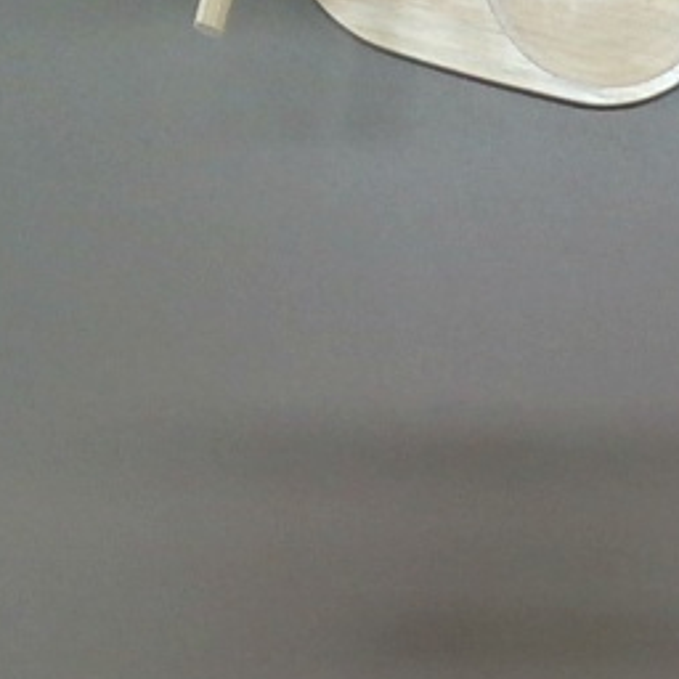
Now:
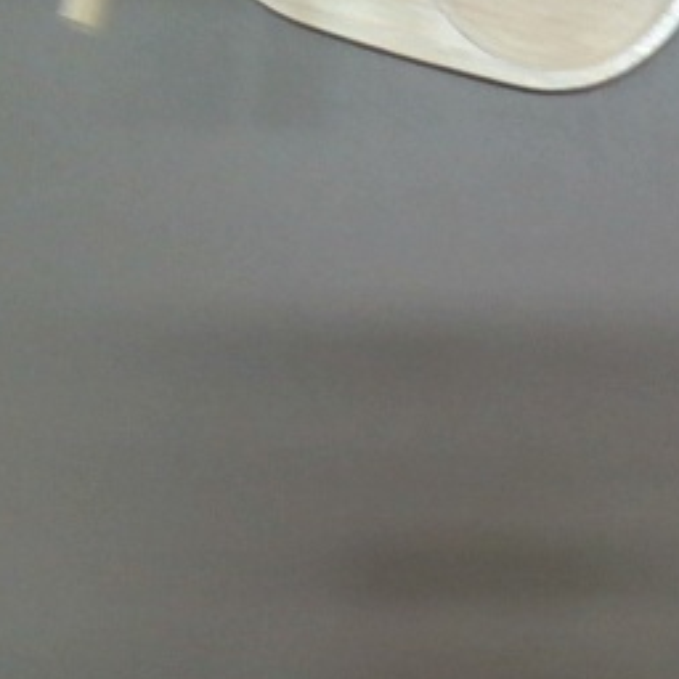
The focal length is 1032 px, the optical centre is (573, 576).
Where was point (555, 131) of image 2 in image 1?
[608, 142]
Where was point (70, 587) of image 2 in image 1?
[157, 562]
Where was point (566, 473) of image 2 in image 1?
[615, 458]
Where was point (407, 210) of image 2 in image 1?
[473, 214]
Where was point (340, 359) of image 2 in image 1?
[410, 350]
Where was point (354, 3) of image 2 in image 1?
[431, 31]
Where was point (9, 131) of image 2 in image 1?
[126, 145]
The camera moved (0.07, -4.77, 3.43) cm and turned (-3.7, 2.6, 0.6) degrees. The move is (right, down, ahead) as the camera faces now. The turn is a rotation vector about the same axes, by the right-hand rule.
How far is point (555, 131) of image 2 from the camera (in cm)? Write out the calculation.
In image 1: (608, 142)
Lens distortion: small
With the camera's turn undone = (608, 142) rotated by (3.7, -2.6, -0.6) degrees = (556, 61)
Shift in y = 61 - 131 = -70 px
Pixels from centre = 61 - 576 = -515 px
Depth = (focal length * move down - pixels from centre * move ahead) / shift = (1032 * (-4.77) - (-515) * 3.43) / (-70) = (-4922.64 - (-1766.45)) / (-70) = -3156.19 / (-70) = 45.1 cm
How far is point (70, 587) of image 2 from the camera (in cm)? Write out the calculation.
In image 1: (157, 562)
Lens distortion: small
With the camera's turn undone = (157, 562) rotated by (3.7, -2.6, -0.6) degrees = (100, 499)
Shift in y = 499 - 587 = -88 px
Pixels from centre = 499 - 576 = -77 px
Depth = (focal length * move down - pixels from centre * move ahead) / shift = (1032 * (-4.77) - (-77) * 3.43) / (-88) = (-4922.64 - (-264.11)) / (-88) = -4658.53 / (-88) = 52.9 cm
